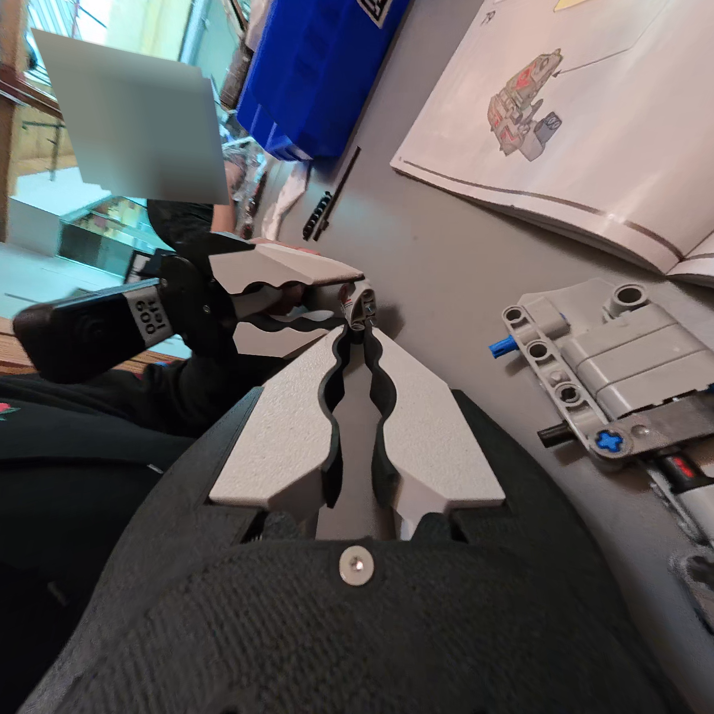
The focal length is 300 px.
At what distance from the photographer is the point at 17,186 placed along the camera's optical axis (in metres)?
3.932

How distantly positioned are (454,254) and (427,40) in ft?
0.699

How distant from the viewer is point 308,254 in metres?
0.168

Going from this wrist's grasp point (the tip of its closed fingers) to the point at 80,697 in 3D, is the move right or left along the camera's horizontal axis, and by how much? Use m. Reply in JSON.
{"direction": "left", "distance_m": 0.034}

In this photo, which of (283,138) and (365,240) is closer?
(365,240)

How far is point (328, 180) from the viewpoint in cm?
34.4

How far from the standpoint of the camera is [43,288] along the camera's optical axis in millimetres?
3522

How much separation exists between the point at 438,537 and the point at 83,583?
10.16 inches

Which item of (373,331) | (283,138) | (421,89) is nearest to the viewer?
(373,331)

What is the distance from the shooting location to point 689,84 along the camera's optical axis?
77mm

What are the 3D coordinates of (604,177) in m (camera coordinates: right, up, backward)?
(0.072, 0.052, -0.087)

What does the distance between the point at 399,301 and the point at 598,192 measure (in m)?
0.100

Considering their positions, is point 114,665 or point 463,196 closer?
point 114,665

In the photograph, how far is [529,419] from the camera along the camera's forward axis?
0.328 feet

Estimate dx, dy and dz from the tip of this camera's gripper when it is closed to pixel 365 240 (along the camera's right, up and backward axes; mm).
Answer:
(6, 75, -78)

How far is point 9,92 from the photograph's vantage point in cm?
326.4

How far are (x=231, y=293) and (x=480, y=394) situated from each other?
0.527 ft

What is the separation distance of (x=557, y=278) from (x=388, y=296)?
9.6 cm

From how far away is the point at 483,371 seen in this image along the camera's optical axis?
0.119 meters

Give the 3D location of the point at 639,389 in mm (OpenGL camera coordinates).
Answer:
(65, -7, -69)

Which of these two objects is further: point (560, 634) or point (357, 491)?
point (357, 491)

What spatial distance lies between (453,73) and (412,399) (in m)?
0.219

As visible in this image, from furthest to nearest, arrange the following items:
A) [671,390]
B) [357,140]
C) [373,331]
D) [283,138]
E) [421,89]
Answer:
[283,138], [357,140], [421,89], [373,331], [671,390]

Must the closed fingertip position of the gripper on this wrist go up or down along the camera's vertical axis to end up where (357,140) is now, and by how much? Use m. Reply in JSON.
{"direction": "up", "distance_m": 0.204}

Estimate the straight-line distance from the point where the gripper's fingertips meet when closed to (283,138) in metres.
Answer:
0.336

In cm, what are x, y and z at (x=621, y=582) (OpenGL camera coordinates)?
(6.4, -5.5, -7.3)

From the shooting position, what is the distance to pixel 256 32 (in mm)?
412
